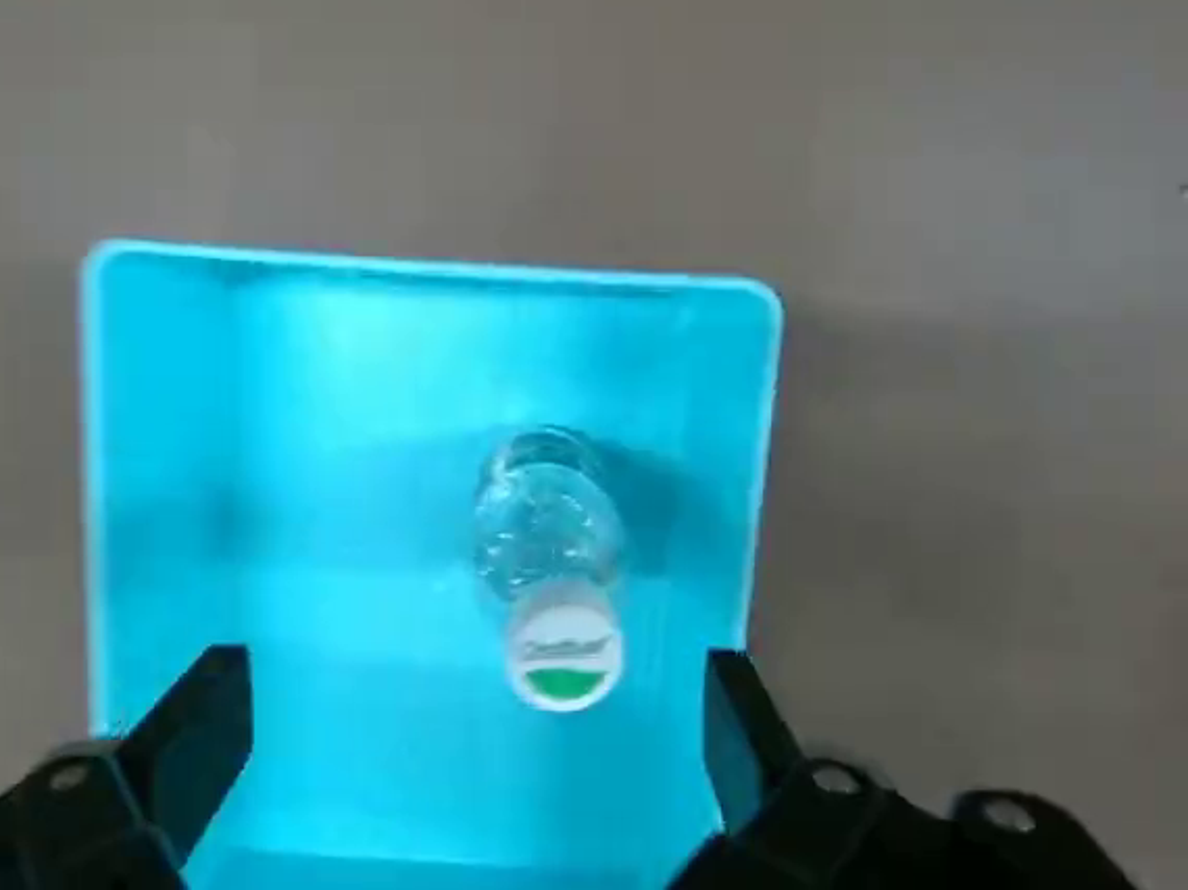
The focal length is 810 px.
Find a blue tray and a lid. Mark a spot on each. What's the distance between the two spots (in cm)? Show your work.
Blue tray: pixel (297, 411), depth ≈ 38.5 cm
Lid: pixel (565, 638), depth ≈ 21.2 cm
Difference across the image ≈ 13.2 cm
Depth difference = 38.5 − 21.2 = 17.3 cm
Total distance = √(difference across the image² + depth difference²) = √(13.2² + 17.3²) = 21.8 cm
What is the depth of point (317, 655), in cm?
40.3
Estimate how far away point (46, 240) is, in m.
0.37
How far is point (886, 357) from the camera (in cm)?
38.0
